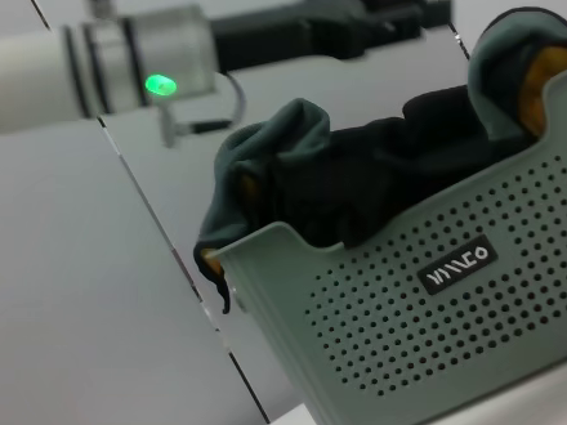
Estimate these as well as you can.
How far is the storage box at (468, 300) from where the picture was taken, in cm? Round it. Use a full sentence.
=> The distance from the camera to the storage box at (468, 300) is 58cm.
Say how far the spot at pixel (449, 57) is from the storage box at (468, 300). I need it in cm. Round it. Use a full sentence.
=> A straight line from the spot at pixel (449, 57) to the storage box at (468, 300) would be 38cm long.
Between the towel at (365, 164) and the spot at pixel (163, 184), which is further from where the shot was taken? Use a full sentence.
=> As for the spot at pixel (163, 184) and the towel at (365, 164), the farther away is the spot at pixel (163, 184).
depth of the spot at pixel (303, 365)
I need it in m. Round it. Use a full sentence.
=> Looking through the camera, the spot at pixel (303, 365) is about 0.62m away.
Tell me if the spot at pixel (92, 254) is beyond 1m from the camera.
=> No.
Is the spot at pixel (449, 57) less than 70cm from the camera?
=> No.
